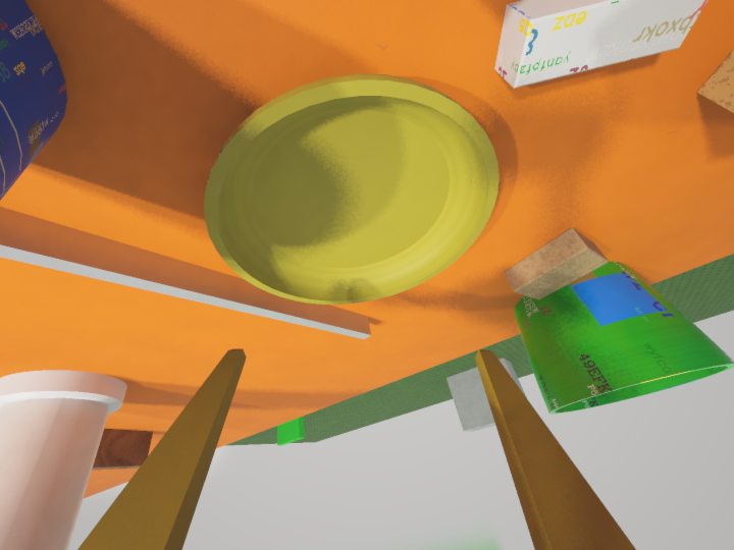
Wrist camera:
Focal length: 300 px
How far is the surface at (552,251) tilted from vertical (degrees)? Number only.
0
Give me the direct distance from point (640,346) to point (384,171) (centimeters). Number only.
22
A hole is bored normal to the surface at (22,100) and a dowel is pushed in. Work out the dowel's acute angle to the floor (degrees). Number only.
0
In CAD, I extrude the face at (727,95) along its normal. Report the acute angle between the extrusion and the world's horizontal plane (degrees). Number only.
0
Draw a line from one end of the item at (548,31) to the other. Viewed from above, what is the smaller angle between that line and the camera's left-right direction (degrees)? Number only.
9
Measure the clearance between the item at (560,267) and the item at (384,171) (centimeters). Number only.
8
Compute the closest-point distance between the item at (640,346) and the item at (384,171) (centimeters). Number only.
14
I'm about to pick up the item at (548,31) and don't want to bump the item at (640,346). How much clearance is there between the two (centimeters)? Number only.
18
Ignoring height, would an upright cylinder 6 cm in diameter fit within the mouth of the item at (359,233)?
yes
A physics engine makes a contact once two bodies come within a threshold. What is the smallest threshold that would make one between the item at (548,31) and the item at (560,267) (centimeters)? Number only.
12
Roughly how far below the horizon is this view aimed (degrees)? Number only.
35
